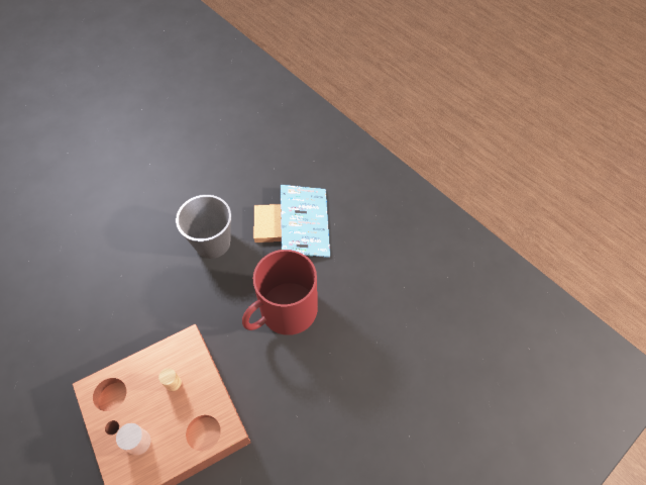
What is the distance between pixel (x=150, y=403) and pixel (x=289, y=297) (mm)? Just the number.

260

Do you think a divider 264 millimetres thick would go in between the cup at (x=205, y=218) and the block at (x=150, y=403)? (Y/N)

N

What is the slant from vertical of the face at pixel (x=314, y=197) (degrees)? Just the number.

76

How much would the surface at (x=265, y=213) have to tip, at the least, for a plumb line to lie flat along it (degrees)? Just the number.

90

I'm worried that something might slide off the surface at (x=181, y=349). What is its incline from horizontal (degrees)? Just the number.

0

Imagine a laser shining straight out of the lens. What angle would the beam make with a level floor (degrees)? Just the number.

60

